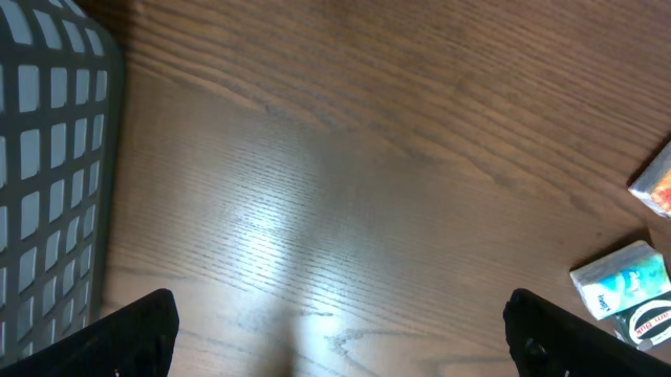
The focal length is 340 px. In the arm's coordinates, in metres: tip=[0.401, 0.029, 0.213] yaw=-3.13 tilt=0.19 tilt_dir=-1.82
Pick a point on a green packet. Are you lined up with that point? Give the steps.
Green packet: pixel (621, 281)
Spot straight below the gripper: (324, 162)
Error right in the picture: about 0.287 m
Error up in the picture: about -0.110 m
Picture right, in the arm's axes = (cos(yaw), sin(yaw)) = (cos(-3.13), sin(-3.13)) = (-1.000, -0.012)
Picture up, in the arm's axes = (-sin(yaw), cos(yaw)) = (0.012, -1.000)
Move = error right * picture right + error up * picture up = 0.287 * (-1.000, -0.012) + (-0.110) * (0.012, -1.000) = (-0.288, 0.107) m
New position = tip + move = (0.401, 0.029) + (-0.288, 0.107) = (0.113, 0.136) m
Distance to move = sqrt((-0.288)^2 + 0.107^2) = 0.307 m
Lined up (within 0.02 m)? 0.307 >= 0.02, so no
